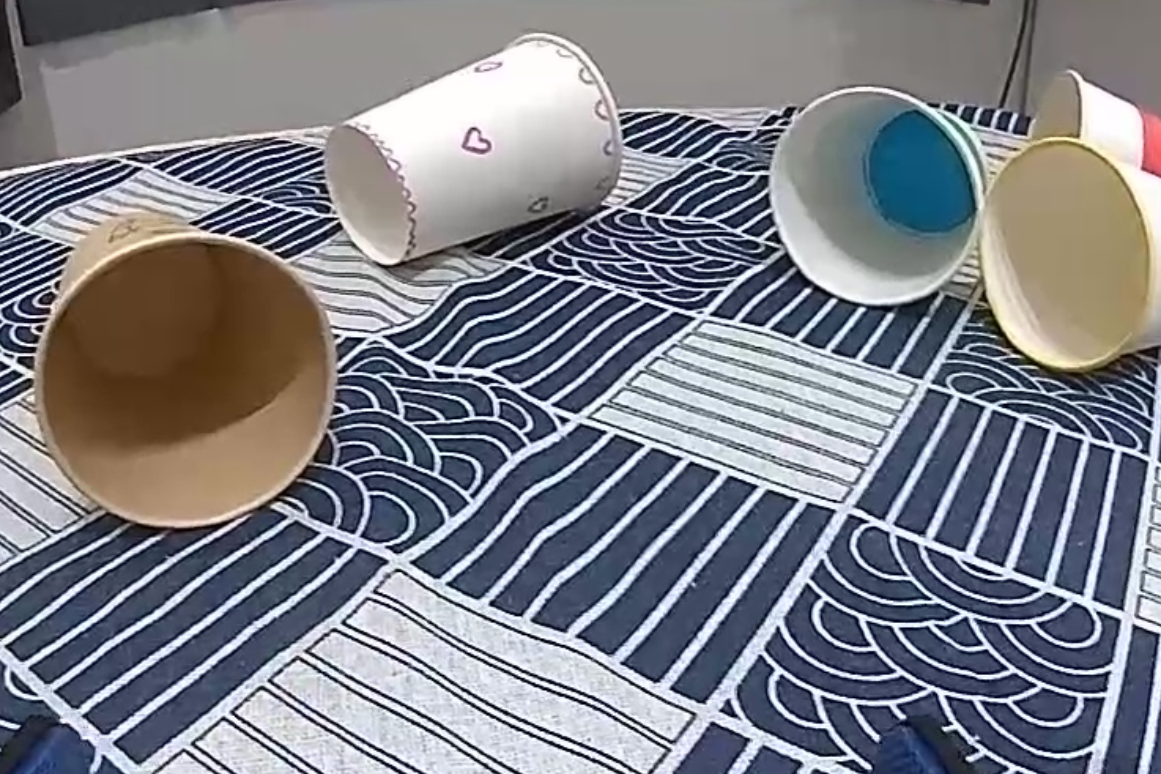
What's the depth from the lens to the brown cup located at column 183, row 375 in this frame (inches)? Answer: 10.3
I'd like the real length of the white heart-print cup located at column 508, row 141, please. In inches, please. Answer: 4.2
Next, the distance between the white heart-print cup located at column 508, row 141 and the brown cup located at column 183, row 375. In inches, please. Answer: 5.4
